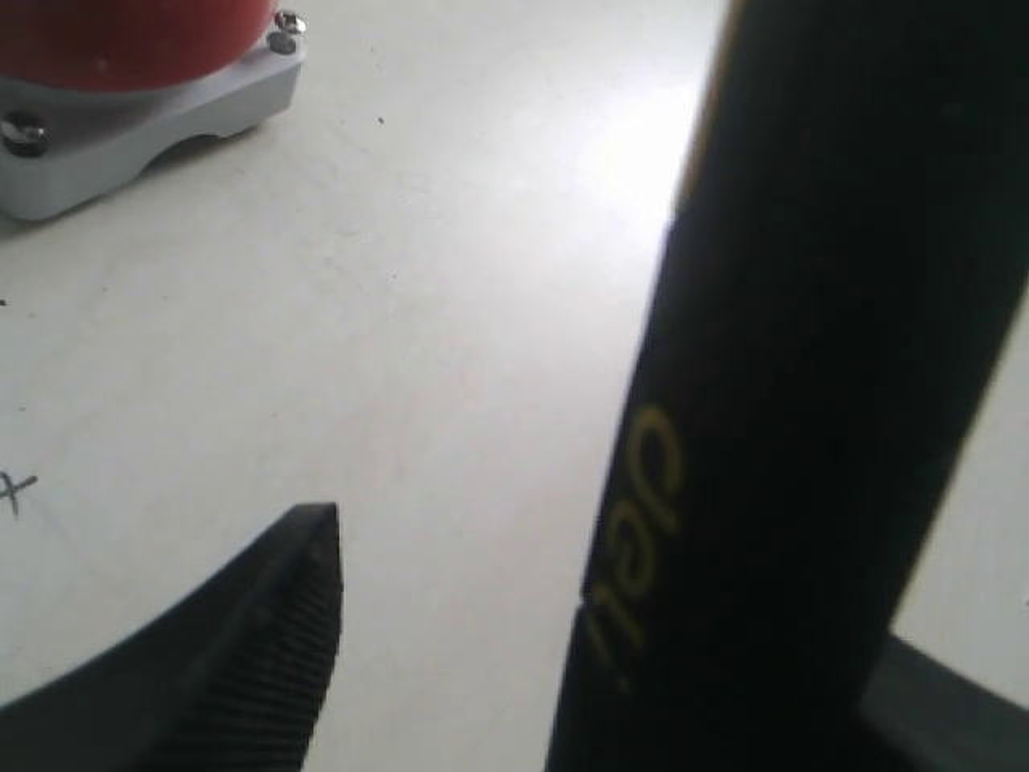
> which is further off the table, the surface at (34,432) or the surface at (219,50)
The surface at (219,50).
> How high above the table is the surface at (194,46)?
4.5 cm.
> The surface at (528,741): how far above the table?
0.0 cm.
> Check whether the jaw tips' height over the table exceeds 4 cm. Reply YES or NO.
YES.
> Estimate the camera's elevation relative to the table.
19.0 cm.
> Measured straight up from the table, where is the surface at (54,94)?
3.3 cm.
